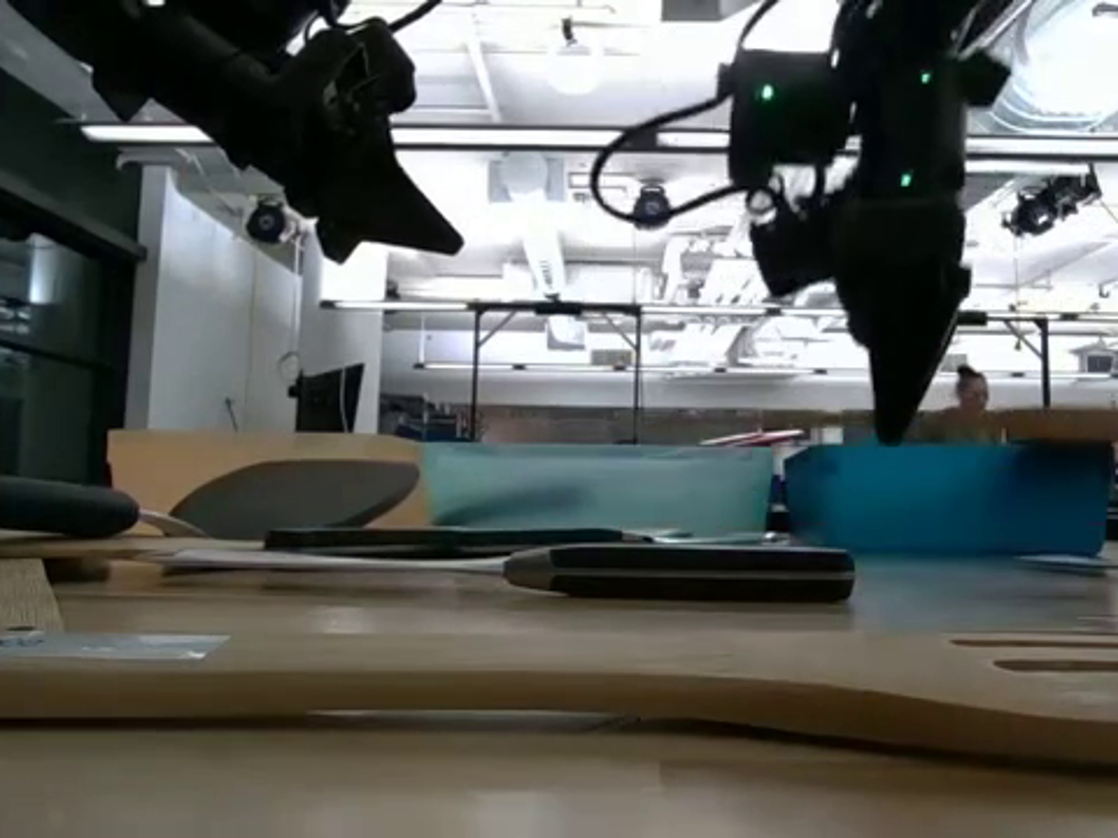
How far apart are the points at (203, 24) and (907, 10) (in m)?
0.386
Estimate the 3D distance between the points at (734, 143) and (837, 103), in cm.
5.9
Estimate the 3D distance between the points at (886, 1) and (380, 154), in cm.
28.8
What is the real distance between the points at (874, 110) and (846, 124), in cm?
1.6
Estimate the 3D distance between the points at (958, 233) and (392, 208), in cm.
29.8
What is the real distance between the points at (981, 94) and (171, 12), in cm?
45.6
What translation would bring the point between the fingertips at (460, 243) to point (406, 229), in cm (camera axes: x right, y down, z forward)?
-2.8, -0.4, -1.7
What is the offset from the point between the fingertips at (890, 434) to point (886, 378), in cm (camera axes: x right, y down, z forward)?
-0.7, -3.0, -1.3
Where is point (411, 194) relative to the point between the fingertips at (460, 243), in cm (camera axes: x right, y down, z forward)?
-2.5, -2.5, -1.5
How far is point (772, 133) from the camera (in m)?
0.432
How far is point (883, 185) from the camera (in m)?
0.413
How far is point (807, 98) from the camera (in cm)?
42.2
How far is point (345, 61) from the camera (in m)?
0.364
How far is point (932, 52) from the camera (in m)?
0.440
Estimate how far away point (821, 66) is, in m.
0.434
